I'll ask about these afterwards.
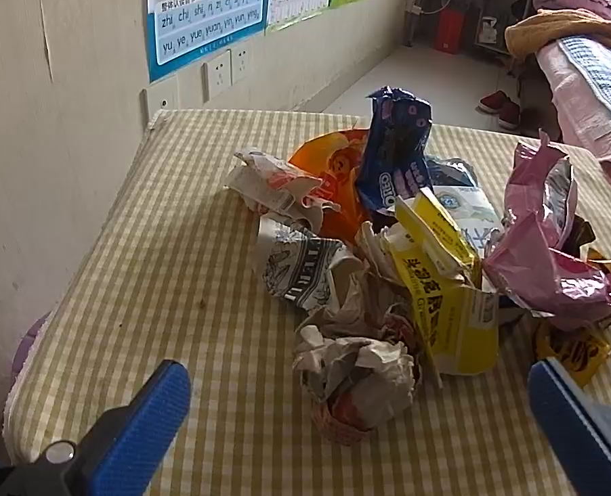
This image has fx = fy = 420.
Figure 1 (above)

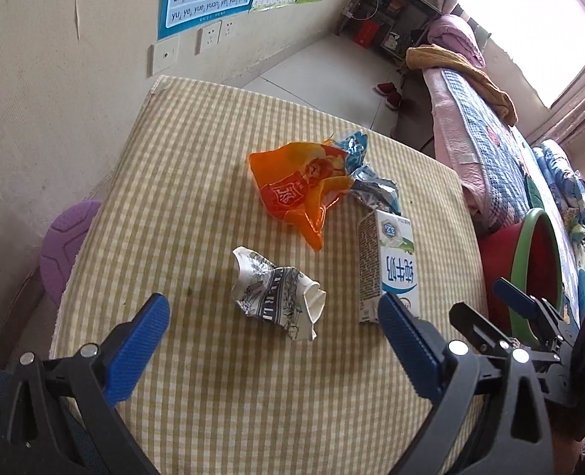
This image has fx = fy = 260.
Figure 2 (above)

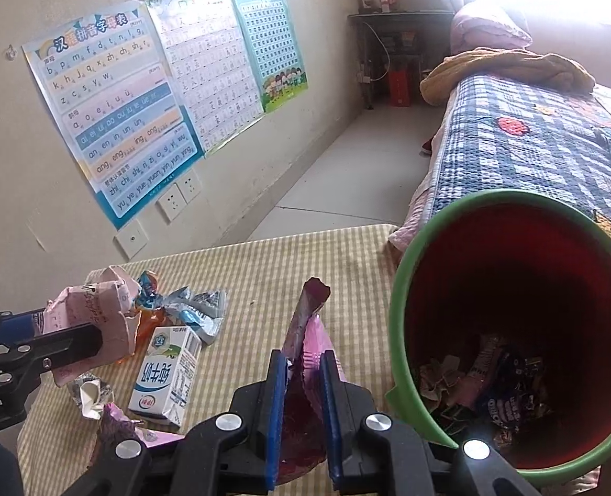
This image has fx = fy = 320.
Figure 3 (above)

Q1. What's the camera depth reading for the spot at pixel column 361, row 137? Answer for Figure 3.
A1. I'd estimate 177.3 cm.

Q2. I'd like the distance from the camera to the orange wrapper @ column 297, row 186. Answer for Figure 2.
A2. Maybe 23.3 cm.

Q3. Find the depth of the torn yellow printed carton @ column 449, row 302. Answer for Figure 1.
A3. Somewhere near 19.7 cm.

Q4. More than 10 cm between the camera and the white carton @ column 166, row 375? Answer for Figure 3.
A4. Yes

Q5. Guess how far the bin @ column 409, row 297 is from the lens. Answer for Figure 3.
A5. That's 24.0 cm.

